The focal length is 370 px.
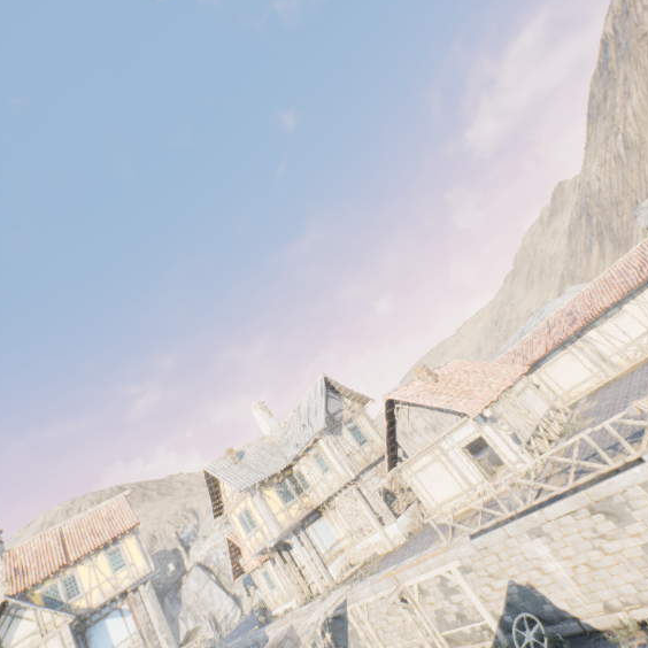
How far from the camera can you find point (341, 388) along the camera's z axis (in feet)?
77.2

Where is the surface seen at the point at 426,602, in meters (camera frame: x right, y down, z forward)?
(3.99, 10.83, 13.89)

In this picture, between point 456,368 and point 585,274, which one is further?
point 585,274

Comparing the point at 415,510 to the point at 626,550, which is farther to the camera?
the point at 415,510

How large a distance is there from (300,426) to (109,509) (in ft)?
49.6

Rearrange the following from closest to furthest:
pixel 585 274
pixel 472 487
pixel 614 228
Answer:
pixel 472 487
pixel 614 228
pixel 585 274

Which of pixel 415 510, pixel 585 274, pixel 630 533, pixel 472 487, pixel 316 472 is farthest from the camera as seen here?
pixel 585 274

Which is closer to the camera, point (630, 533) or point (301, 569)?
point (630, 533)

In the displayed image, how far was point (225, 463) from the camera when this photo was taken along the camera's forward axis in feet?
76.3

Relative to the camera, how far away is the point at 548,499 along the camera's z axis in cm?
1089

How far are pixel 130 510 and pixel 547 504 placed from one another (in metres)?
25.9

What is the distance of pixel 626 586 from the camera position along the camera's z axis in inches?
373

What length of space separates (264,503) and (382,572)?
26.3 feet

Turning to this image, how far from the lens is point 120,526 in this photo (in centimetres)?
2372

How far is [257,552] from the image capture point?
2179 centimetres

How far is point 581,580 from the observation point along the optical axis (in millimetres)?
10180

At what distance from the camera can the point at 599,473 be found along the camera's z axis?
9.65m

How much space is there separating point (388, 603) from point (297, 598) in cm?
1084

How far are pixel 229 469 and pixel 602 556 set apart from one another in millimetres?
18873

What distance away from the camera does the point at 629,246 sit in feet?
160

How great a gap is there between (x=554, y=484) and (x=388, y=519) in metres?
10.2

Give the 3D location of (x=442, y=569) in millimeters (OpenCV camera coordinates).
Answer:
(4314, 8927, 13041)

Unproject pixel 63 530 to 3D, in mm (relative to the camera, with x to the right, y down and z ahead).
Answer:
(-17208, 13694, 23863)
